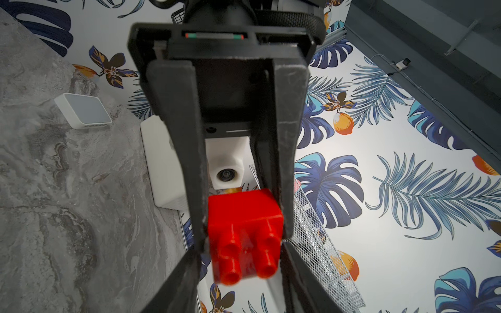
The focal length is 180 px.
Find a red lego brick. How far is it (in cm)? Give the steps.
Location: (246, 217)
Opposite edges: (209, 241), (282, 232)
Apparent size = sqrt((282 - 209)**2 + (241 - 232)**2) = 74 px
Physical size ~ 3.3 cm
Distance = focal length * physical size / apparent size = 180 * 3.3 / 74 = 8.0 cm
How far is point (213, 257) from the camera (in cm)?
7.8
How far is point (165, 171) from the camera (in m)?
0.541
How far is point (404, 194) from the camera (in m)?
0.553
